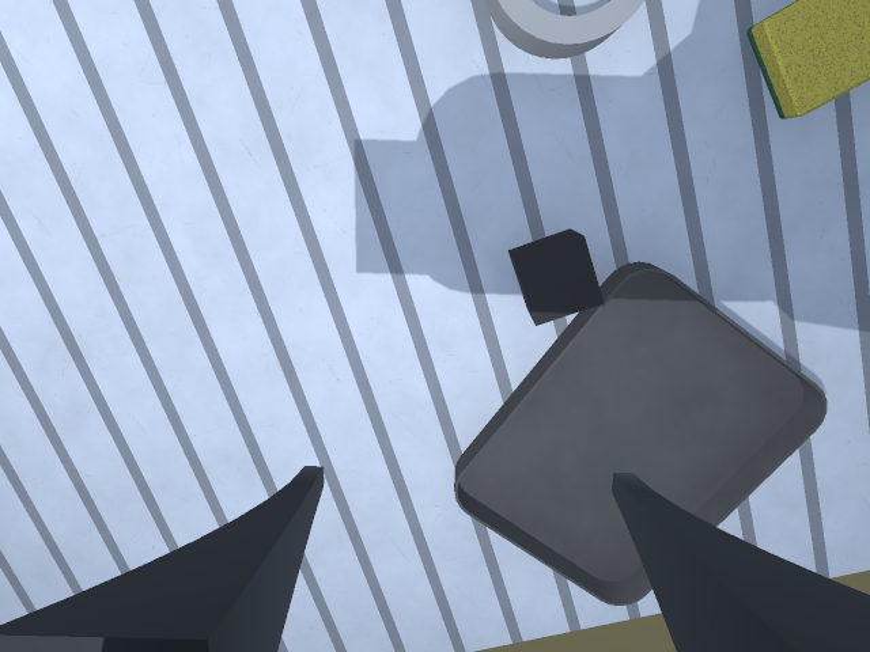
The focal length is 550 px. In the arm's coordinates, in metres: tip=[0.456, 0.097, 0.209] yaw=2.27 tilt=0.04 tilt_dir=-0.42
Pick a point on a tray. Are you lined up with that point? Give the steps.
Tray: at (640, 417)
Going straight down, the gripper lands at: (462, 274)
Gap right in the image ≈ 0.154 m
Gap up in the image ≈ -0.117 m
Image right, in the arm's axes = (cos(yaw), sin(yaw)) = (cos(2.27), sin(2.27)) = (-0.644, 0.765)
Image up, in the arm's axes = (-sin(yaw), cos(yaw)) = (-0.765, -0.644)
Move = gap right × image right + gap up × image up = 0.154 × (-0.644, 0.765) + (-0.117) × (-0.765, -0.644) = (-0.010, 0.193) m
Target = tip + move = (0.456, 0.097) + (-0.010, 0.193) = (0.446, 0.290) m
Distance to move = √((-0.010)² + 0.193²) = 0.193 m
Lined up (within 0.02 m)? 0.193 ≥ 0.02, so no
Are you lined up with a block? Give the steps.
Block: at (556, 276)
Going straight down, the gripper lands at: (462, 274)
Gap right in the image ≈ 0.065 m
Gap up in the image ≈ 0.011 m
Image right, in the arm's axes = (cos(yaw), sin(yaw)) = (cos(2.27), sin(2.27)) = (-0.644, 0.765)
Image up, in the arm's axes = (-sin(yaw), cos(yaw)) = (-0.765, -0.644)
Move = gap right × image right + gap up × image up = 0.065 × (-0.644, 0.765) + 0.011 × (-0.765, -0.644) = (-0.050, 0.043) m
Target = tip + move = (0.456, 0.097) + (-0.050, 0.043) = (0.406, 0.140) m
Distance to move = √((-0.050)² + 0.043²) = 0.066 m
Lined up (within 0.02 m)? 0.066 ≥ 0.02, so no
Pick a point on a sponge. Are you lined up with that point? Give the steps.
Sponge: at (813, 52)
Going straight down, the gripper lands at: (462, 274)
Gap right in the image ≈ 0.225 m
Gap up in the image ≈ 0.161 m
Image right, in the arm's axes = (cos(yaw), sin(yaw)) = (cos(2.27), sin(2.27)) = (-0.644, 0.765)
Image up, in the arm's axes = (-sin(yaw), cos(yaw)) = (-0.765, -0.644)
Move = gap right × image right + gap up × image up = 0.225 × (-0.644, 0.765) + 0.161 × (-0.765, -0.644) = (-0.268, 0.068) m
Target = tip + move = (0.456, 0.097) + (-0.268, 0.068) = (0.188, 0.165) m
Distance to move = √((-0.268)² + 0.068²) = 0.276 m
Lined up (within 0.02 m)? 0.276 ≥ 0.02, so no
